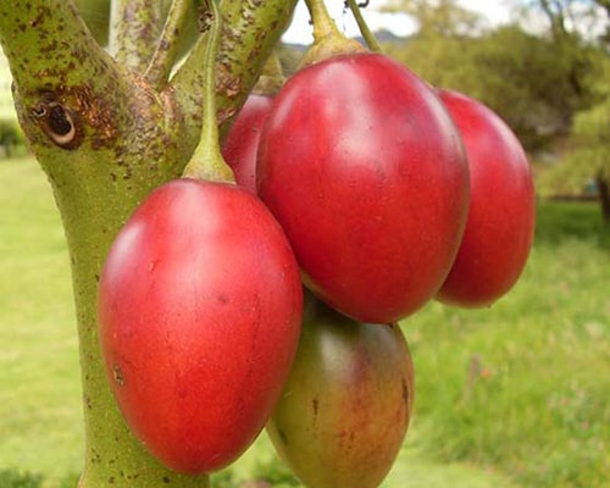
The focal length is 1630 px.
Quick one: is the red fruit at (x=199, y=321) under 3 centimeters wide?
no

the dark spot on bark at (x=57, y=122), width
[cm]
0.9 centimeters

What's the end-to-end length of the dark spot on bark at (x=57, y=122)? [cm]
1.4 centimeters

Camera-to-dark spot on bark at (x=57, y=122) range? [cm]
39.4 centimeters

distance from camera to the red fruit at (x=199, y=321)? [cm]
35.0 centimeters

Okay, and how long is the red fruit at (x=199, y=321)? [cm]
6.3 centimeters

